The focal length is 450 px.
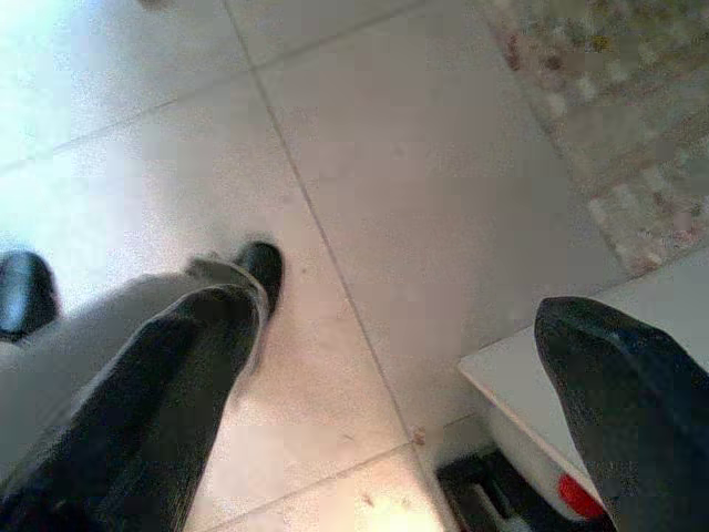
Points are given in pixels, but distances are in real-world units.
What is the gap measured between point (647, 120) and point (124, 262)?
773 millimetres

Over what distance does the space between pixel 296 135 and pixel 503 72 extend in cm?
31.3

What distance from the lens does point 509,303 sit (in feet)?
2.088

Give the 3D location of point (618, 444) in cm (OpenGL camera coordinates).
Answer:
(4.4, -3.0, -7.3)

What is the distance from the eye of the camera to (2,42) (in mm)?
598

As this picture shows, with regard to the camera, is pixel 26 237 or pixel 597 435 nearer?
pixel 597 435

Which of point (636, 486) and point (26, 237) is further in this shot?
point (26, 237)

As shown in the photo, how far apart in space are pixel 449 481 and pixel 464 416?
90 millimetres

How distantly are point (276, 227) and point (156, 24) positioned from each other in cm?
31.7

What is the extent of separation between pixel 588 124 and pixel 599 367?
67.7 centimetres

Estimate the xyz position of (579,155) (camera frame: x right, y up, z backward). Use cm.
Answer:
(32.7, 15.6, -64.6)

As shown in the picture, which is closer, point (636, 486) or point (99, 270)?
point (636, 486)

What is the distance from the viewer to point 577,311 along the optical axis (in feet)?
0.284

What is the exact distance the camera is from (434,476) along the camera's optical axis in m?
0.650

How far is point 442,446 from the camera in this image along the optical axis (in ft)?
2.102

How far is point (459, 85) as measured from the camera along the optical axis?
63.6 cm

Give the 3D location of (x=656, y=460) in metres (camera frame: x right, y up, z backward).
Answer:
(0.044, -0.029, -0.065)

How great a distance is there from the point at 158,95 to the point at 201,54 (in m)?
0.081

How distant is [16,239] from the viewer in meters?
0.611

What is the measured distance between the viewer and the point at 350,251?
2.085 feet

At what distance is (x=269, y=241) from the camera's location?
24.74 inches
